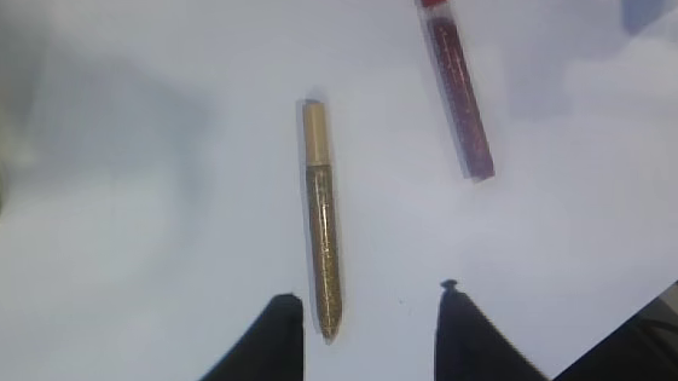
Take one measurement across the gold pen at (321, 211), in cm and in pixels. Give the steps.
Actual span ≈ 12.8 cm
Opposite edges: (313, 101), (331, 340)
Span in pixels = √((331 − 313)² + (340 − 101)²) = 240 px
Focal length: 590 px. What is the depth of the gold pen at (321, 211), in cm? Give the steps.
Depth = focal length × actual span ÷ span in pixels = 590 × 12.8 ÷ 240 = 31.5 cm
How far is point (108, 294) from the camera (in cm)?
31.6
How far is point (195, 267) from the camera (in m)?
0.32
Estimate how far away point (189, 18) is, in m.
0.30
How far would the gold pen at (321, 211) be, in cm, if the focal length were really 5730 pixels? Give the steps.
Depth = focal length × actual span ÷ span in pixels = 5730 × 12.8 ÷ 240 = 305.6 cm
